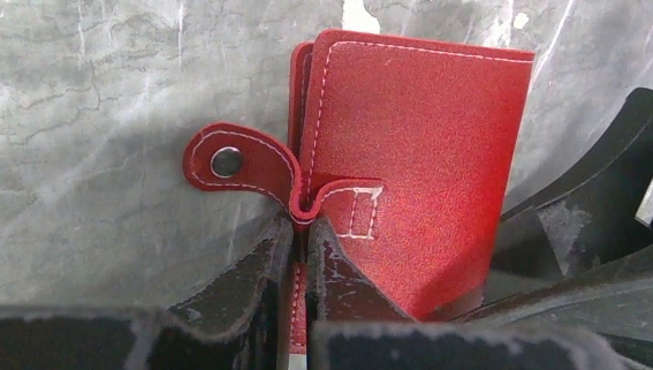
Comparing the spot at pixel <320, 133> and the spot at pixel <396, 311>, the more distant object is the spot at pixel <320, 133>.
The spot at pixel <359, 198> has a depth from the camera of 150 mm.
Taking the spot at pixel <348, 13> as the reference, the spot at pixel <631, 67> is farther away by 103 mm.
In this image, the depth of the spot at pixel <289, 206> is roughly 143 mm.
From the look of it, the spot at pixel <357, 25> is 153 mm from the camera.
